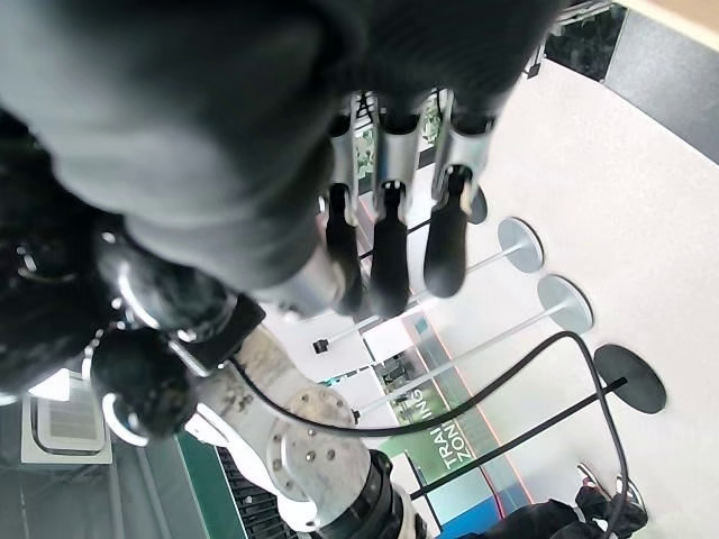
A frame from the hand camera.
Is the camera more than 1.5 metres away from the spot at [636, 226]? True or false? False.
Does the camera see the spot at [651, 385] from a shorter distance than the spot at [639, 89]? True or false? False.
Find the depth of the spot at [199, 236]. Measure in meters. 0.086 metres.
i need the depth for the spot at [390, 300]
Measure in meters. That's 0.131 metres.
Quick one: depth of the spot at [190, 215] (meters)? It's roughly 0.080 metres from the lens.
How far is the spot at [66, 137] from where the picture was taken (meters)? Approximately 0.064 metres.
